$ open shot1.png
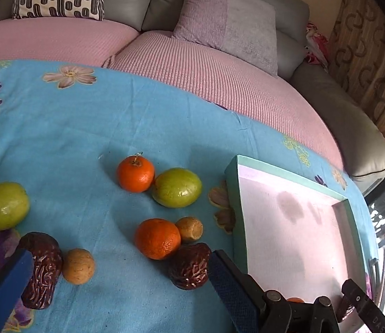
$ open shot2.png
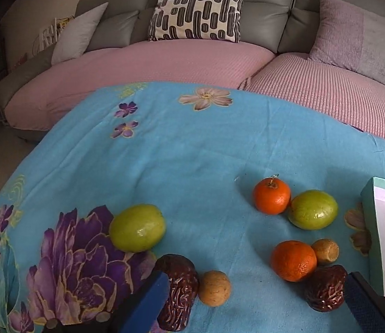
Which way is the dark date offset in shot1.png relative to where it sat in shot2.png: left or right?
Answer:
Left
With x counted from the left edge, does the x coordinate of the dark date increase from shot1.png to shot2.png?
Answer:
Yes
